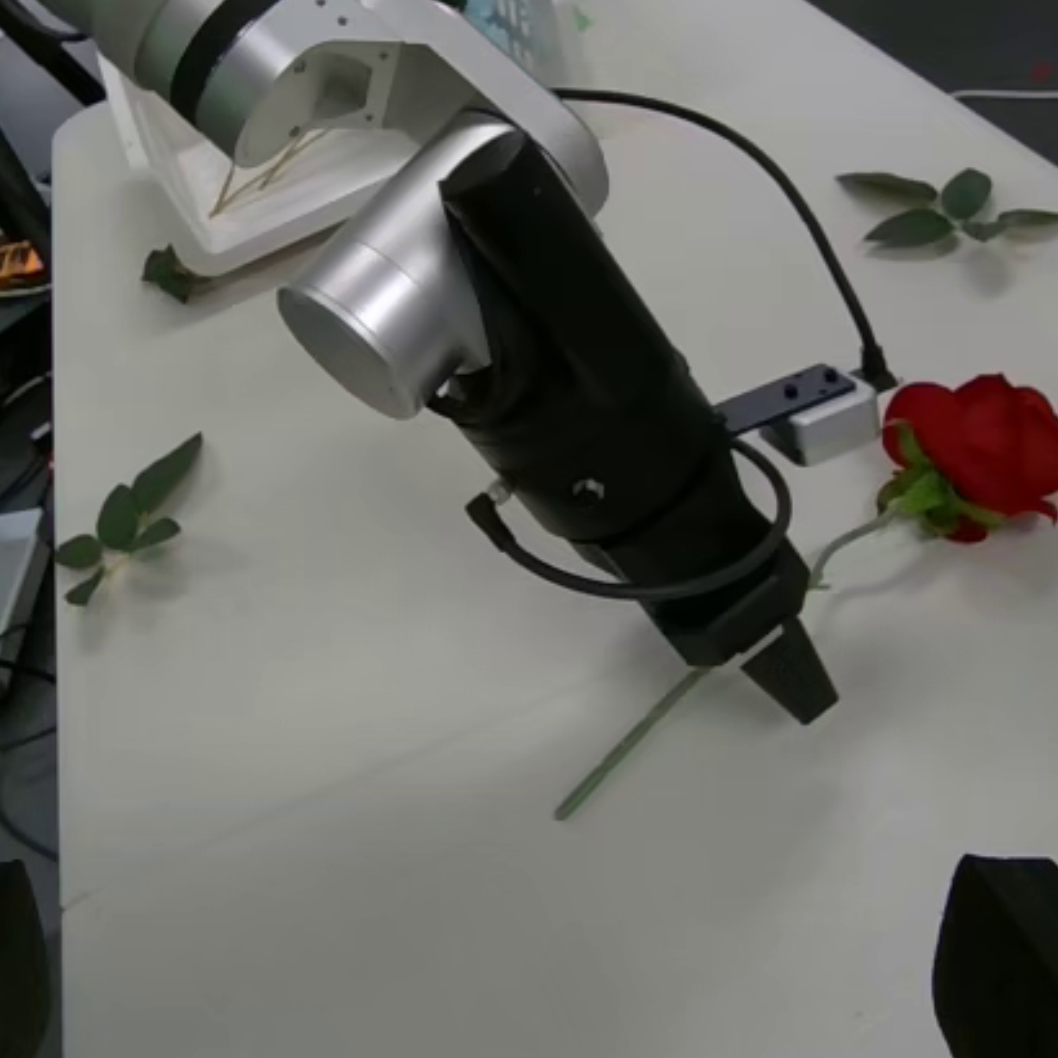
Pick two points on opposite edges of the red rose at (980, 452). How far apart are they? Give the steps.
Physical size ≈ 6.6 cm
Edge pixels: (962, 389), (1000, 520)
Size in the image = √((1000 - 962)² + (520 - 389)²) = 136 px
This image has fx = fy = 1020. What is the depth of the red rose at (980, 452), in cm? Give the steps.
Distance from the camera = focal length · physical size / size in the image = 1020 · 6.6 / 136 = 49.5 cm
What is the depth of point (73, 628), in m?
0.618
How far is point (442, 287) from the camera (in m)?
0.330
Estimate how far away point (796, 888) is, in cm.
42.6
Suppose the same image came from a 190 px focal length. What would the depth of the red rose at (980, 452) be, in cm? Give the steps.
Distance from the camera = focal length · physical size / size in the image = 190 · 6.6 / 136 = 9.2 cm
